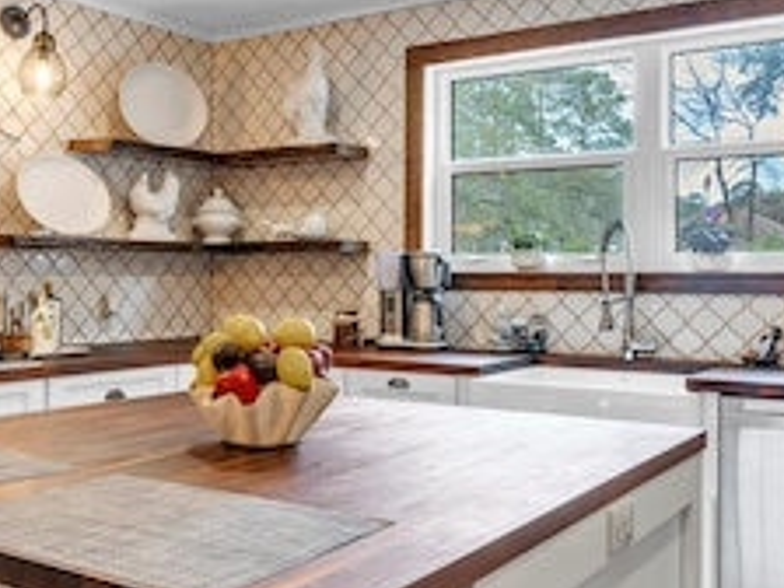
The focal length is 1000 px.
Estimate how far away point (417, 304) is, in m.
4.035
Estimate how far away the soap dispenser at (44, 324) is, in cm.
367.6
